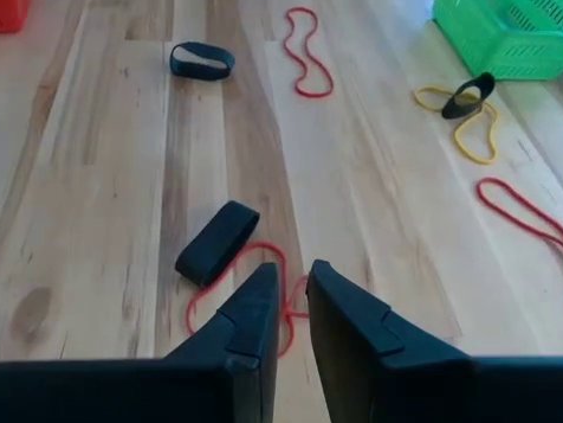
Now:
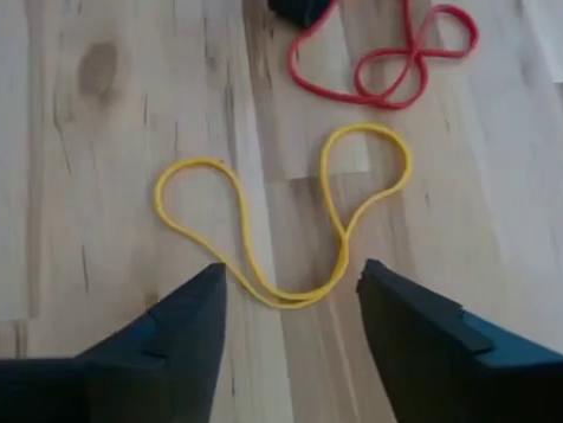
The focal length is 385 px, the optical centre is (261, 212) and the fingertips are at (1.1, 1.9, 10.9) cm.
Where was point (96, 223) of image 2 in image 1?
out of view
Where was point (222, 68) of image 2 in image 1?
[134, 316]
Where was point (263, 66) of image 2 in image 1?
[166, 317]
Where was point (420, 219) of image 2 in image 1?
out of view
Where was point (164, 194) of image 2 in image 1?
out of view
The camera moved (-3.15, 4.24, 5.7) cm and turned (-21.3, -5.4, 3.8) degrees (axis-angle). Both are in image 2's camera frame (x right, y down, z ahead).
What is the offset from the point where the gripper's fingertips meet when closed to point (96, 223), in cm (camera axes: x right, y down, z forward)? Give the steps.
In image 1: out of view, so can't triangulate
Depth by eye ~ 14.9 cm
Right of the camera = (x - centre x) * depth / focal length = (96 - 261) * 14.9 / 385 = -6.4 cm
Down from the camera = (y - centre y) * depth / focal length = (223 - 212) * 14.9 / 385 = 0.4 cm
Offset = (right, down, depth) - fingertips = (-6.4, 0.4, 14.9) - (1.1, 1.9, 10.9) = (-7.5, -1.5, 4.0) cm
Between the fingers? no
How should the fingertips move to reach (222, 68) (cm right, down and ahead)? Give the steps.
In image 1: (134, 316)
Lens distortion: small
With the camera's turn undone = (134, 316) rotated by (21.3, 5.4, -3.8) degrees = (179, 176)
Parallax in y = 176 - 68 = 108 px
Pixels from centre = 176 - 212 = -36 px
Depth = (focal length * move down - pixels from centre * move ahead) / parallax = (385 * 4.24 - (-36) * 5.7) / 108 = (1632.4 - (-205.2)) / 108 = 1837.6 / 108 = 17.0 cm
Right of the camera = (x - centre x) * depth / focal length = (222 - 261) * 17.0 / 385 = -1.7 cm
Down from the camera = (y - centre y) * depth / focal length = (68 - 212) * 17.0 / 385 = -6.4 cm
Offset = (right, down, depth) - fingertips = (-1.7, -6.4, 17.0) - (1.1, 1.9, 10.9) = (-2.8, -8.3, 6.1) cm
Between the fingers? no
